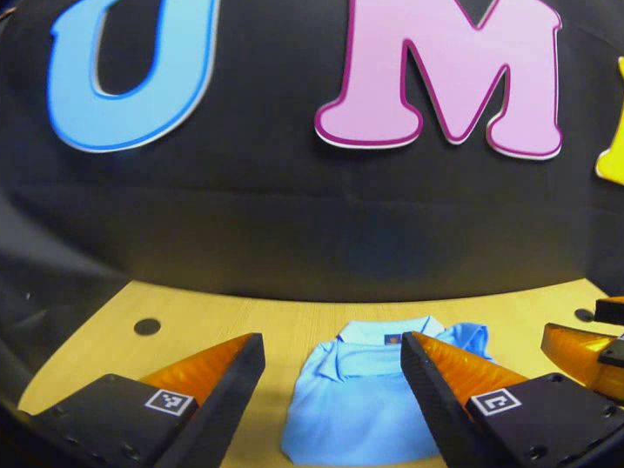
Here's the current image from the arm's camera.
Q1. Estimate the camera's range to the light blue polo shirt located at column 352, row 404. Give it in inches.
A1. 10.8 in

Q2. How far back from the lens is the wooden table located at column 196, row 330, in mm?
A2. 396 mm

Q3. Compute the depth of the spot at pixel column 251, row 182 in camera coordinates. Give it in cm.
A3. 31.2 cm

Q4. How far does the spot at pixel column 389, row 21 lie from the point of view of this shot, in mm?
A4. 198 mm

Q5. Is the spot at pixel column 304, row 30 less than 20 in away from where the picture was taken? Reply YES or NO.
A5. YES

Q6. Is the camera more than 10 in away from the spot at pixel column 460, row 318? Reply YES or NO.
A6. YES

